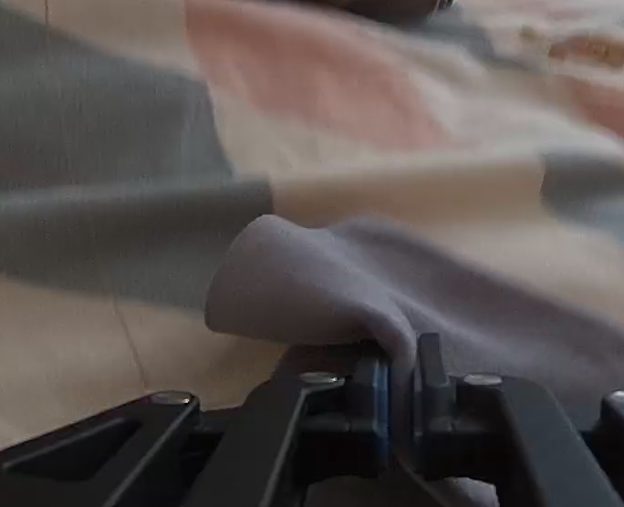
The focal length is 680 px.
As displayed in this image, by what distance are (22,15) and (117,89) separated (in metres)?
0.052

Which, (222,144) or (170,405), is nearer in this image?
(170,405)

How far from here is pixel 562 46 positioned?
415 mm

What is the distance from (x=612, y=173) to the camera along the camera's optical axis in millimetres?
287

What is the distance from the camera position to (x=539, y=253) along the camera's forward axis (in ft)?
0.779

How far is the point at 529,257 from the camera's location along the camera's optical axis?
23.4 centimetres

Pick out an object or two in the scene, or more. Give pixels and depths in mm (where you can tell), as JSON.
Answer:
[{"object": "grey garment", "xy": [307, 280]}, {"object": "patchwork bedspread", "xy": [52, 75], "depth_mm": 232}]

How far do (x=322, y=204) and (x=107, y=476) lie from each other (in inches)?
6.55

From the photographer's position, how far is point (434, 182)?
253 mm

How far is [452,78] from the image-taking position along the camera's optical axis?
1.135 feet

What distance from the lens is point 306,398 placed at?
3.98 inches

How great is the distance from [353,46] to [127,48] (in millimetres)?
117

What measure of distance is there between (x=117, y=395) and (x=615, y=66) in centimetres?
37.6

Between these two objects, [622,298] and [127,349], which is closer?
[127,349]

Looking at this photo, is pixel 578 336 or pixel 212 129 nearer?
pixel 578 336

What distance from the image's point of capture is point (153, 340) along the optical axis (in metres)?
0.192

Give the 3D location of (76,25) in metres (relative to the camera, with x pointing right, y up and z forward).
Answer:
(-0.095, 0.086, 0.243)

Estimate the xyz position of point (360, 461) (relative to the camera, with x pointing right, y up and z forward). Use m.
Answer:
(0.007, -0.032, 0.100)
